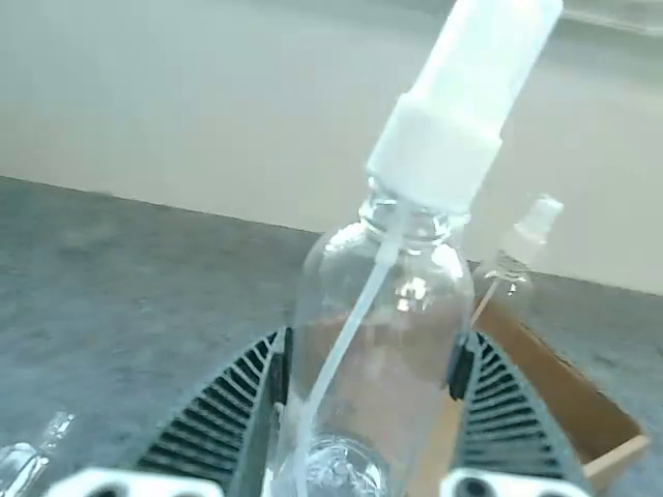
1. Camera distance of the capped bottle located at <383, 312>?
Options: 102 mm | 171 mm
102 mm
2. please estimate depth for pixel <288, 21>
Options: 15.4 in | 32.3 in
15.4 in
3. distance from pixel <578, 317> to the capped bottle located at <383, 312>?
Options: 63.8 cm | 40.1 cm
40.1 cm
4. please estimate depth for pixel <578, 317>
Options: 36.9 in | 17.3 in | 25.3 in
17.3 in
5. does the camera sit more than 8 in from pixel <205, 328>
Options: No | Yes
Yes
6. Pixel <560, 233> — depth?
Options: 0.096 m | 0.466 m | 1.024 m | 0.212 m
0.466 m
